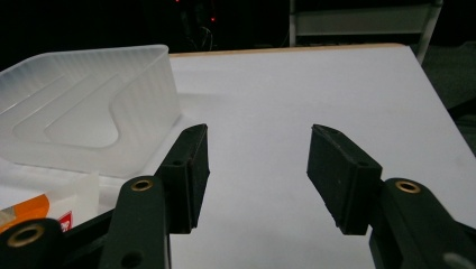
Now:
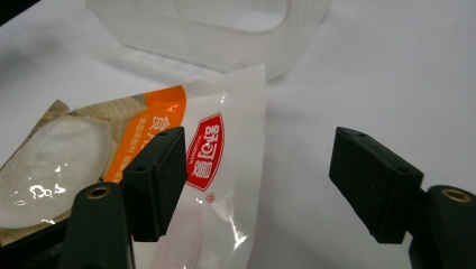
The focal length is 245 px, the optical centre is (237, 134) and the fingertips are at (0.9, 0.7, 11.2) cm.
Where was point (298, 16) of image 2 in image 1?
[134, 130]
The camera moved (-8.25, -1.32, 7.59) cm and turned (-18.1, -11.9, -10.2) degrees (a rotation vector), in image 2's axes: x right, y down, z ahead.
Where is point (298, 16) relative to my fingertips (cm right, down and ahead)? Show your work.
Same point in image 1: (134, 130)
Lens distortion: small
Corrected for the turn = (134, 130) rotated by (18.1, 11.9, 10.2) degrees = (194, 38)
Disparity in x = 194 - 298 = -104 px
Pixels from centre = 194 - 237 = -43 px
Depth = (focal length * move right - pixels from centre * move ahead) / disparity = (245 * (-8.25) - (-43) * 7.59) / (-104) = (-2021.25 - (-326.37)) / (-104) = -1694.88 / (-104) = 16.3 cm
Right of the camera = (x - centre x) * depth / focal length = (298 - 237) * 16.3 / 245 = 4.1 cm
Down from the camera = (y - centre y) * depth / focal length = (16 - 134) * 16.3 / 245 = -7.9 cm
From the fingertips = (right, down, depth) - fingertips = (4.1, -7.9, 16.3) - (0.9, 0.7, 11.2) = (3.2, -8.6, 5.1) cm
If I closed now, would that point be between the fingertips? no
